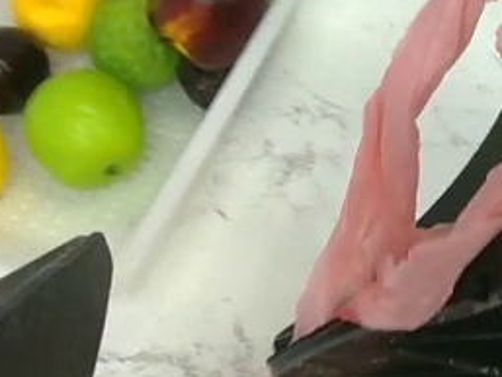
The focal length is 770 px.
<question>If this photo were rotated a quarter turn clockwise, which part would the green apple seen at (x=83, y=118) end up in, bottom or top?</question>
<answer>top</answer>
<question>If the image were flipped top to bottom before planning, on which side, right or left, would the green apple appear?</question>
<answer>left</answer>
